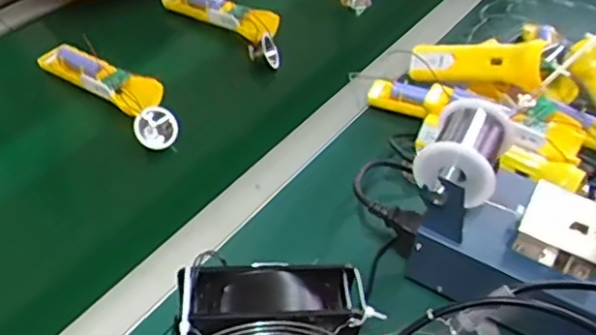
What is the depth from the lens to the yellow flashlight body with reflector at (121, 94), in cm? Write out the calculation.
Edge pixels: (53, 48), (175, 141)
Physical span across the line of sight ~ 18.1 cm
Apparent span = sqrt((175 - 53)**2 + (141 - 48)**2) = 153 px
Focal length ~ 600 px
Distance = focal length * physical span / apparent span = 600 * 18.1 / 153 = 71.0 cm
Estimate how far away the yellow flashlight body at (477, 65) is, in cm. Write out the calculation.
Edge pixels: (411, 57), (540, 70)
Physical span across the line of sight ~ 15.0 cm
Apparent span = sqrt((540 - 411)**2 + (70 - 57)**2) = 130 px
Distance = focal length * physical span / apparent span = 600 * 15.0 / 130 = 69.2 cm
